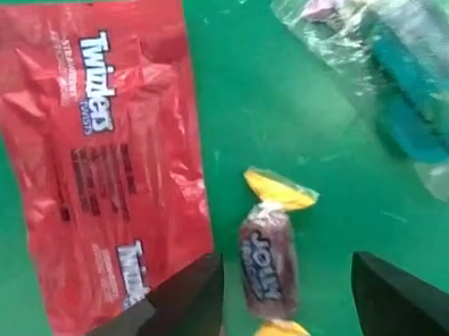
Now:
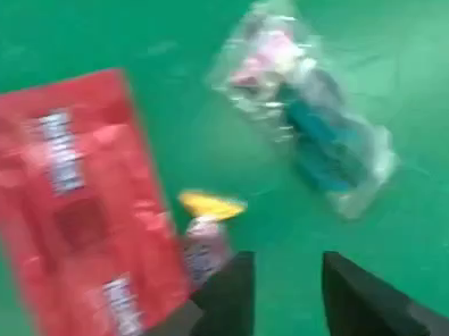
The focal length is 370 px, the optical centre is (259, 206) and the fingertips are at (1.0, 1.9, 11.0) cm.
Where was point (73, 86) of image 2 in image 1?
[117, 8]
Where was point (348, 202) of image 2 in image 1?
[442, 178]
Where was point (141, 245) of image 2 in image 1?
[172, 212]
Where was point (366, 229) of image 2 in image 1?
out of view
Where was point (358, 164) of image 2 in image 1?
out of view
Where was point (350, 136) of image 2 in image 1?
out of view
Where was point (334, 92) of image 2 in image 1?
[441, 27]
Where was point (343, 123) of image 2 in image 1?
[448, 70]
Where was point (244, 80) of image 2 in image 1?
[323, 12]
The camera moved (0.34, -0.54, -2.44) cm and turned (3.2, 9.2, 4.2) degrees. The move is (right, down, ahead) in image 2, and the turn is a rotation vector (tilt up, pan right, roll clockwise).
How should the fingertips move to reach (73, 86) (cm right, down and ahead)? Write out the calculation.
Same point in image 1: (117, 8)
Lens distortion: small
With the camera's turn undone = (117, 8) rotated by (-3.2, -9.2, -4.2) degrees = (34, 33)
Parallax in y = 33 - 86 = -53 px
Pixels from centre = 33 - 206 = -173 px
Depth = (focal length * move down - pixels from centre * move ahead) / parallax = (370 * (-0.54) - (-173) * (-2.44)) / (-53) = (-199.8 - 422.12) / (-53) = -621.92 / (-53) = 11.7 cm
Right of the camera = (x - centre x) * depth / focal length = (73 - 259) * 11.7 / 370 = -5.9 cm
Down from the camera = (y - centre y) * depth / focal length = (86 - 206) * 11.7 / 370 = -3.8 cm
Offset = (right, down, depth) - fingertips = (-5.9, -3.8, 11.7) - (1.0, 1.9, 11.0) = (-6.9, -5.7, 0.7) cm
Between the fingers? no
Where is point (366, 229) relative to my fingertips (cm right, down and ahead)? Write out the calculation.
Same point in image 1: out of view, so can't triangulate
Depth ~ 15.7 cm
Right of the camera = (x - centre x) * depth / focal length = (366 - 259) * 15.7 / 370 = 4.5 cm
Down from the camera = (y - centre y) * depth / focal length = (229 - 206) * 15.7 / 370 = 1.0 cm
Offset = (right, down, depth) - fingertips = (4.5, 1.0, 15.7) - (1.0, 1.9, 11.0) = (3.5, -0.9, 4.7) cm
Between the fingers? no
